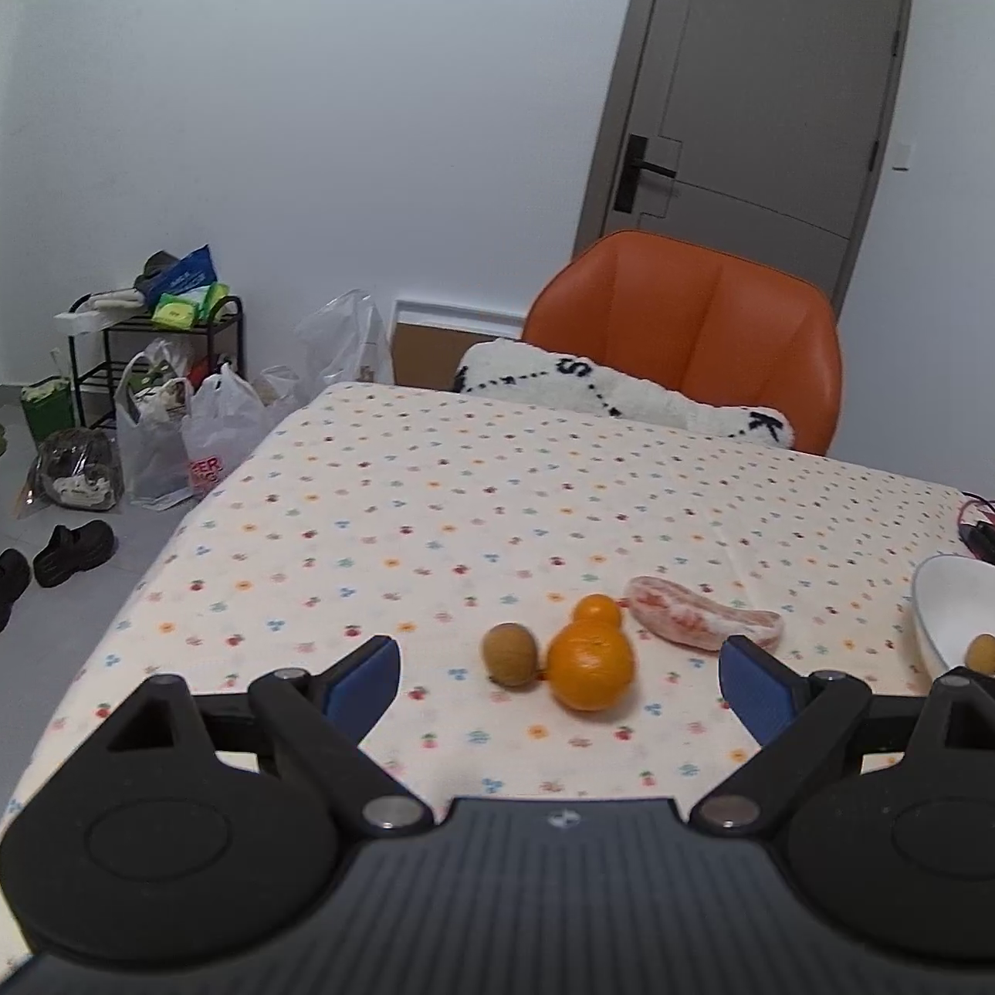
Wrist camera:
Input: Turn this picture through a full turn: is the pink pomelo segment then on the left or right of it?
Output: right
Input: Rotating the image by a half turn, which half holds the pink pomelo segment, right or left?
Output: left
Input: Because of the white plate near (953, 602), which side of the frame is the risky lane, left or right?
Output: right
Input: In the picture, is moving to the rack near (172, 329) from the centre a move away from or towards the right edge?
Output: away from
